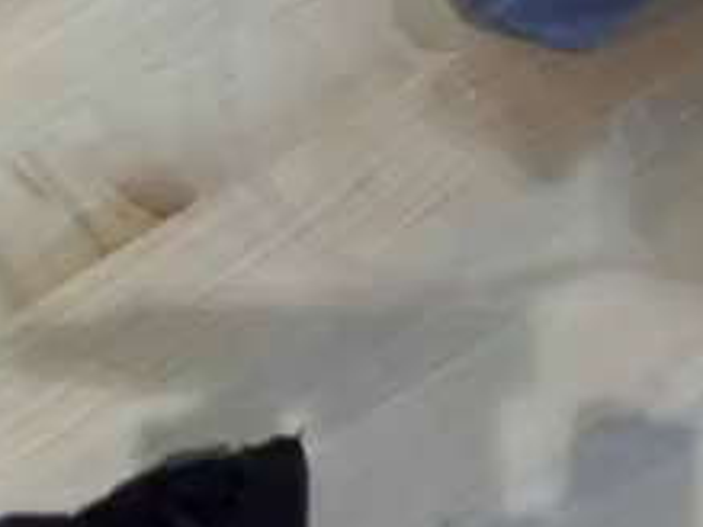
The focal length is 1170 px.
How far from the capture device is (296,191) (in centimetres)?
40.6

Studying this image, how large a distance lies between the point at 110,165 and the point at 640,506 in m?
0.217

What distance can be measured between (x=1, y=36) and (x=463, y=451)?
0.212m

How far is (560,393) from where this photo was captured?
16.01 inches

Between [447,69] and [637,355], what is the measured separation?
0.120 m

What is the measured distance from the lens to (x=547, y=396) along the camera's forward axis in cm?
40.6

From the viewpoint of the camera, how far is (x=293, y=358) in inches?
15.70

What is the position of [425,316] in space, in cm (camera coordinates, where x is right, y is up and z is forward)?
(2.5, -1.9, 40.5)

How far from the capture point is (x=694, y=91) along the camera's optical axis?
425 mm

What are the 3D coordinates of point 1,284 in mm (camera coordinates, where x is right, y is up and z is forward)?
(-118, -7, 392)

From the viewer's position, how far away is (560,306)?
1.347ft

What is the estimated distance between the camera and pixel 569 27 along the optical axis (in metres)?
0.404

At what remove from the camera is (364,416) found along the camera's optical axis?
1.308 ft

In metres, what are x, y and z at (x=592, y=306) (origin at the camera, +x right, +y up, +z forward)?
(0.084, -0.016, 0.412)

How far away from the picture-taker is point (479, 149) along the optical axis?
1.361 ft

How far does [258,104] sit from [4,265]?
0.102 meters
